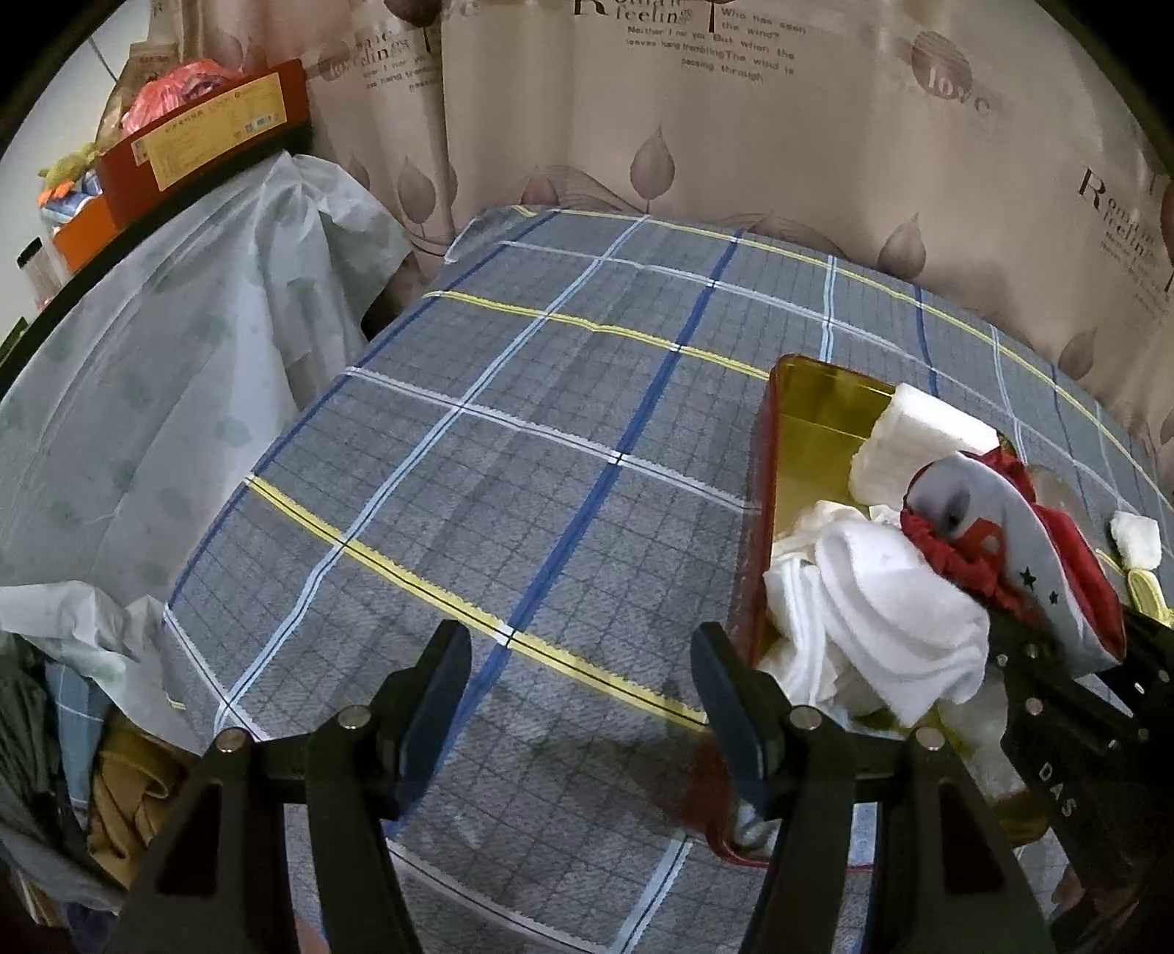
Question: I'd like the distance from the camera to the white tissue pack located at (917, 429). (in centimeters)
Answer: It's 16.5 centimeters away.

